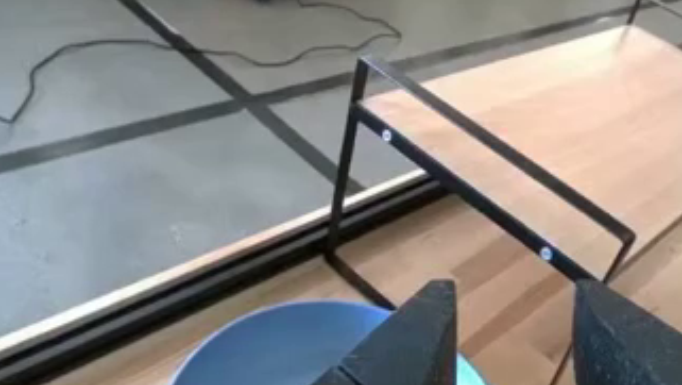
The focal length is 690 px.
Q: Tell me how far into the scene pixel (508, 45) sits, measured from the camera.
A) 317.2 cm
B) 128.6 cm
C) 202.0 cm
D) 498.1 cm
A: A
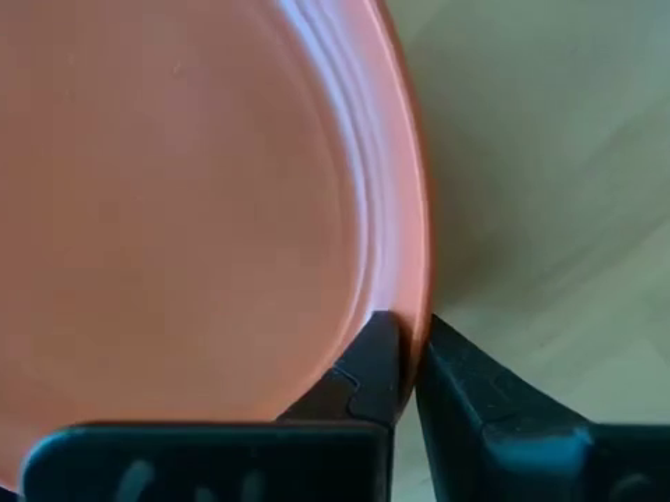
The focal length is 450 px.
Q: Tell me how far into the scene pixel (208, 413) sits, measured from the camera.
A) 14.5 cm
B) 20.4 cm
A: A
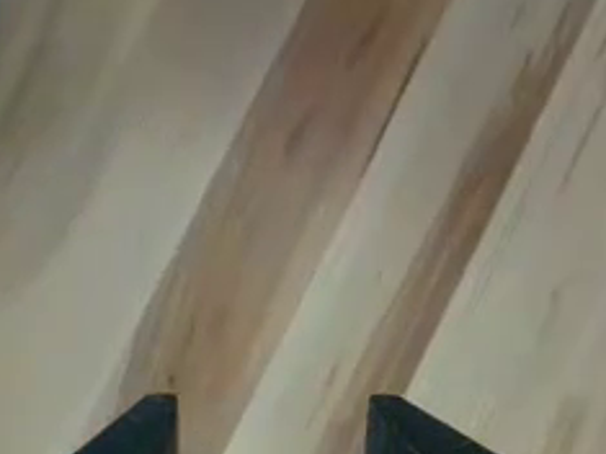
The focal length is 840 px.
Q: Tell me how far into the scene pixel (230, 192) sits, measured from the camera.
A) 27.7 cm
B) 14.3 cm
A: A
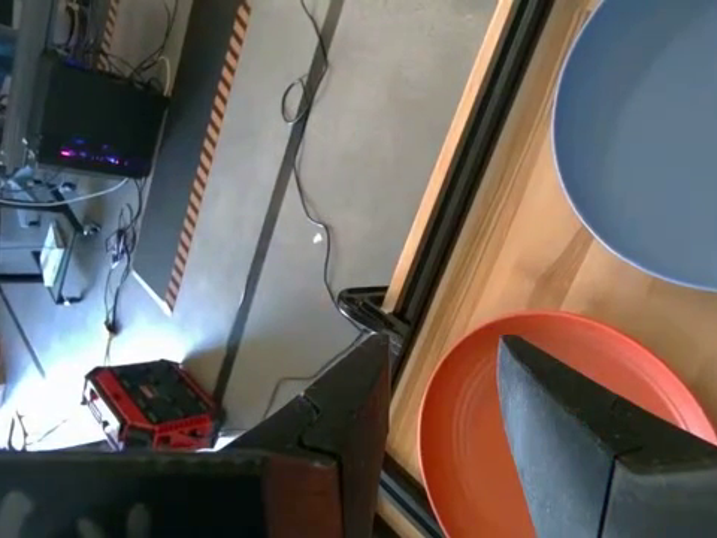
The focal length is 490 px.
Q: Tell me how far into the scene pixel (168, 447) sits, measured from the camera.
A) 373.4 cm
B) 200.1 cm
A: B
